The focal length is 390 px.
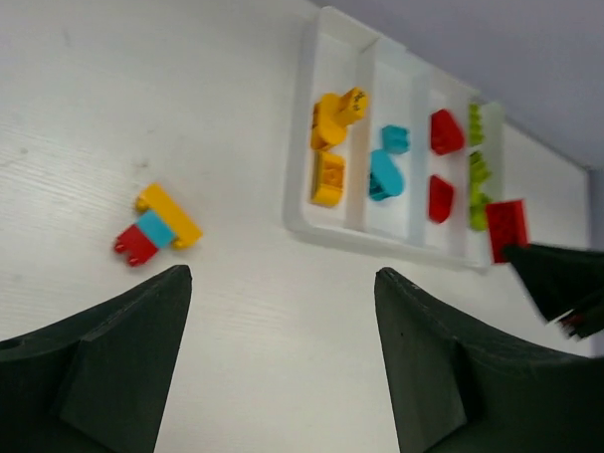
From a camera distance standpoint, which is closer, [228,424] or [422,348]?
[422,348]

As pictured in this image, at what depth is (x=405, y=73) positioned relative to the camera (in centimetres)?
55.6

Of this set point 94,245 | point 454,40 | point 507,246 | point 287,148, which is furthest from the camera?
point 454,40

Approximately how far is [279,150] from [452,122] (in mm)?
267

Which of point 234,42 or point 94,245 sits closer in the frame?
point 94,245

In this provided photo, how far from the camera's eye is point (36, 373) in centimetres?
6.1

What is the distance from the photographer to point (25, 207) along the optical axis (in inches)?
12.32

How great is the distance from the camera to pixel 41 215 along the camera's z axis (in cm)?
31.8

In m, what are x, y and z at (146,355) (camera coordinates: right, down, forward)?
(-0.043, 0.036, 0.106)

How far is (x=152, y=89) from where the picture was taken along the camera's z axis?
382 mm

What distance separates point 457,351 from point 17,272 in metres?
0.34

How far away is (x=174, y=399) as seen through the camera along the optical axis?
345 millimetres

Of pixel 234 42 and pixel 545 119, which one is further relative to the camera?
pixel 545 119

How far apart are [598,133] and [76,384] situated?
0.89 metres

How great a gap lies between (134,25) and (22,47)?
10.3 cm

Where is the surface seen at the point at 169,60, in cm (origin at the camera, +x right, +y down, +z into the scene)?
(-13.6, -17.0, 39.5)

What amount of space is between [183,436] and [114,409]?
30.1 cm

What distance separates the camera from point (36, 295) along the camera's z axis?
30.7cm

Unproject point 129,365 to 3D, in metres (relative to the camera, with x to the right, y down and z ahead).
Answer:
(-0.043, 0.035, 0.095)

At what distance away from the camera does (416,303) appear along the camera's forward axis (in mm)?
104

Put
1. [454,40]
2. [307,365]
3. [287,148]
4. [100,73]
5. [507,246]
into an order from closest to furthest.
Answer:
[100,73]
[507,246]
[307,365]
[287,148]
[454,40]

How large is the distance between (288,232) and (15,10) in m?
0.32

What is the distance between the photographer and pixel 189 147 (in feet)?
1.28
